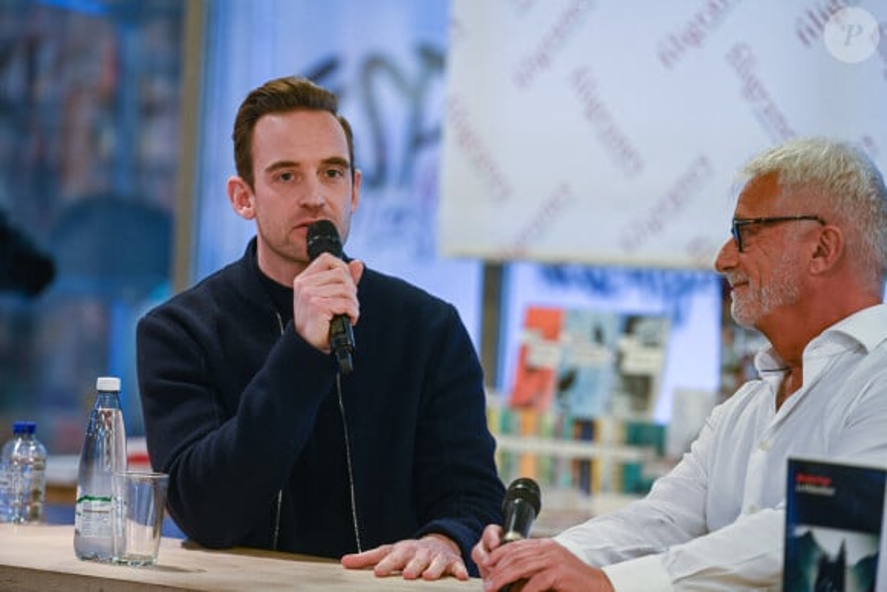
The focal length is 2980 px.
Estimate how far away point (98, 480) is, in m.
4.798
